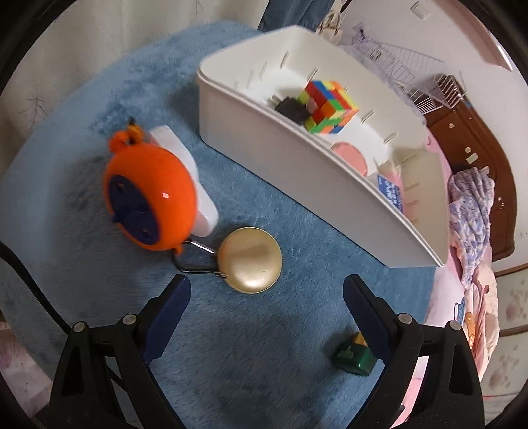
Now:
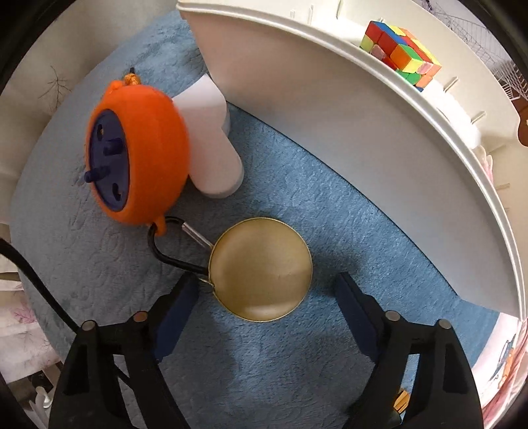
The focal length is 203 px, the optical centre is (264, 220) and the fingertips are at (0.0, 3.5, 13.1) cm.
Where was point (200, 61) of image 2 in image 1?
[180, 107]
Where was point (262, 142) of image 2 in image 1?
[237, 176]
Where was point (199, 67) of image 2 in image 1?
[180, 112]
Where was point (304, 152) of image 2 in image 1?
[264, 182]
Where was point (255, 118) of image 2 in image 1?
[231, 160]
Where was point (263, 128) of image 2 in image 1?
[236, 167]
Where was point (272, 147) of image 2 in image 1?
[243, 180]
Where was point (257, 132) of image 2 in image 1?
[232, 170]
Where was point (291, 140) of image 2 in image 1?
[255, 174]
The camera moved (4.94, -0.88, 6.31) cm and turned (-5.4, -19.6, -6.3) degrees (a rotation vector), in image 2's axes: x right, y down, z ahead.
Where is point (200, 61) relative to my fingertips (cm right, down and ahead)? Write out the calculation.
Match in image 1: (180, 107)
Lens distortion: large, but it has little effect on this depth
Without the rotation = (180, 107) rotated by (5.4, 19.6, 6.3) degrees = (265, 85)
Shift in x = 265 - 200 = 65 px
Pixels from centre = 265 - 264 = 1 px
Depth = (focal length × move right - pixels from centre × move ahead) / shift = (203 × 4.94 - 1 × 6.31) / 65 = (1002.82 - 6.31) / 65 = 996.51 / 65 = 15.3 cm
Right of the camera ≈ -6.6 cm
Down from the camera ≈ -16.4 cm
Offset = (right, down, depth) - fingertips = (-6.6, -16.4, 15.3) - (0.0, 3.5, 13.1) = (-6.6, -19.9, 2.2) cm
Between the fingers? no
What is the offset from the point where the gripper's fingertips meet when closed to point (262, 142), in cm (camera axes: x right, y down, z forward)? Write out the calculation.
Match in image 1: (237, 176)
Lens distortion: small
Without the rotation = (237, 176) rotated by (5.4, 19.6, 6.3) degrees = (314, 155)
Shift in x = 314 - 262 = 52 px
Pixels from centre = 314 - 264 = 50 px
Depth = (focal length × move right - pixels from centre × move ahead) / shift = (203 × 4.94 - 50 × 6.31) / 52 = (1002.82 - 315.5) / 52 = 687.32 / 52 = 13.2 cm
Right of the camera ≈ -0.1 cm
Down from the camera ≈ -5.4 cm
Offset = (right, down, depth) - fingertips = (-0.1, -5.4, 13.2) - (0.0, 3.5, 13.1) = (-0.1, -8.9, 0.1) cm
Between the fingers? no
